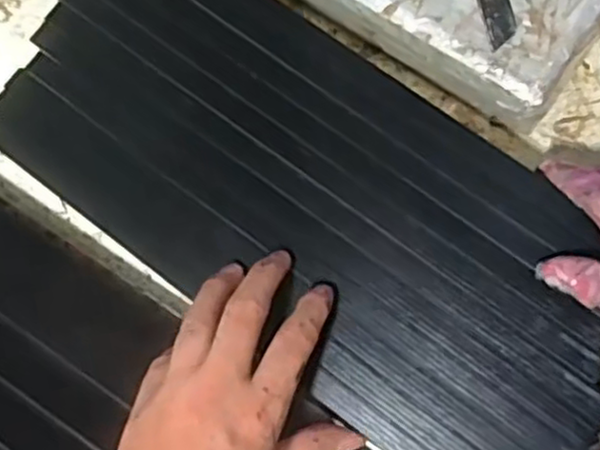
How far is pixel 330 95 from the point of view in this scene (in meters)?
0.41

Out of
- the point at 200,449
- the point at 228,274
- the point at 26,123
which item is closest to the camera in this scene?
the point at 200,449

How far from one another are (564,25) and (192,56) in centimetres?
21.8

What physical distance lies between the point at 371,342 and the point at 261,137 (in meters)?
0.13

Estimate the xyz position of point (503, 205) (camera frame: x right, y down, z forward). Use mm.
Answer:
(114, -10, 387)

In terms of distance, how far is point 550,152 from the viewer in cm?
43.4

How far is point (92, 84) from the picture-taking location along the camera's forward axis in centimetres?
44.2

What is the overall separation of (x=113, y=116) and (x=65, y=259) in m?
0.09

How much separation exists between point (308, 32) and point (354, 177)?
0.09 m

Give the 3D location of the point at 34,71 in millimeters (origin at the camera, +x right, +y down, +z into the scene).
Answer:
(-157, -93, 449)

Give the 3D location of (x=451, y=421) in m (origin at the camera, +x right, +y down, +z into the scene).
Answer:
(0.081, 0.104, 0.376)

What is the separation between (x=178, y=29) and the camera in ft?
1.43

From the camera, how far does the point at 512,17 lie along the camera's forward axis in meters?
0.39

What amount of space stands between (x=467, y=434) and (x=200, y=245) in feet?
0.59

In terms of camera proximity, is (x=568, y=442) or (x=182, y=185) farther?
(x=182, y=185)

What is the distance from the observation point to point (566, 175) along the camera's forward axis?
381mm

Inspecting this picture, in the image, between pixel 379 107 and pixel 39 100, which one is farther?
pixel 39 100

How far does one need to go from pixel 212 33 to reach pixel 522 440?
0.948ft

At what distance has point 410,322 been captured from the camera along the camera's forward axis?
389 millimetres

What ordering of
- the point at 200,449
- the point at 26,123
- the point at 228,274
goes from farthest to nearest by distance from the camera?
the point at 26,123, the point at 228,274, the point at 200,449

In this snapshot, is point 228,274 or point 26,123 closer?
point 228,274

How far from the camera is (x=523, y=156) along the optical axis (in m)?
0.44

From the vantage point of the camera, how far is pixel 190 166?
42.3cm
